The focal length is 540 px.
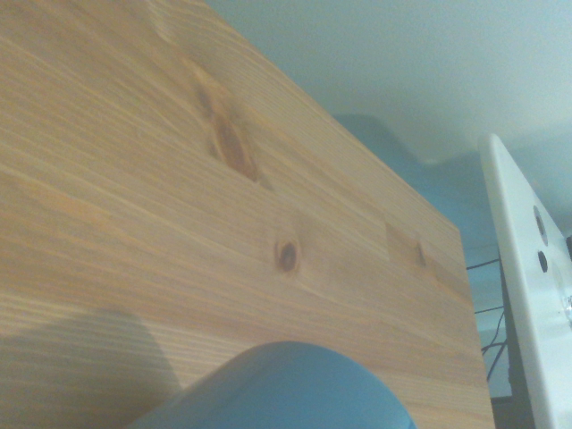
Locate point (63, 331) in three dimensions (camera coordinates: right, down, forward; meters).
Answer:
(-0.064, 0.032, 0.158)

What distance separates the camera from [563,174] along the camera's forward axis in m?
0.98

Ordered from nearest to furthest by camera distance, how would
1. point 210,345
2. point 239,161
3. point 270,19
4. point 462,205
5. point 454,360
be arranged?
point 210,345 → point 239,161 → point 454,360 → point 270,19 → point 462,205

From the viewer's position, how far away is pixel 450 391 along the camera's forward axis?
15.60 inches

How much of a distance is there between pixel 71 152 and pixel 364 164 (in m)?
0.24

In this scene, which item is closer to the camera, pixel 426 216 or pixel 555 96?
pixel 426 216

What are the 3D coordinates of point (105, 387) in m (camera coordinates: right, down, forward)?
(-0.053, 0.050, 0.164)

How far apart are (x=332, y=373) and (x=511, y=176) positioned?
696 mm

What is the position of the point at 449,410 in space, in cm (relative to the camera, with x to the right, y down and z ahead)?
(11.6, 13.3, 38.2)

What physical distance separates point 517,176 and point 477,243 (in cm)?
44.5

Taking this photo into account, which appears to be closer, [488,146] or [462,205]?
[488,146]

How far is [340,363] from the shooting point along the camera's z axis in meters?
0.16

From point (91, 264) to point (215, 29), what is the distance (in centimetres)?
14.8

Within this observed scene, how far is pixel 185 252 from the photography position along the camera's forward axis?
0.682 ft

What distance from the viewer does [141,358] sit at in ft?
0.58

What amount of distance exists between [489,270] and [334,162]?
1007 millimetres

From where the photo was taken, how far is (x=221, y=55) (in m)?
0.27

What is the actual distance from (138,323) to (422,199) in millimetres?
342

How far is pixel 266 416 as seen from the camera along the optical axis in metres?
0.13

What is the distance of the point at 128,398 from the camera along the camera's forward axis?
0.557 ft

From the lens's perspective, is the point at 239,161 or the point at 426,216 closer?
the point at 239,161

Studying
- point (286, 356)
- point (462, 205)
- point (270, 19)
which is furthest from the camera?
point (462, 205)

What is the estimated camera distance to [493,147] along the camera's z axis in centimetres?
71.6
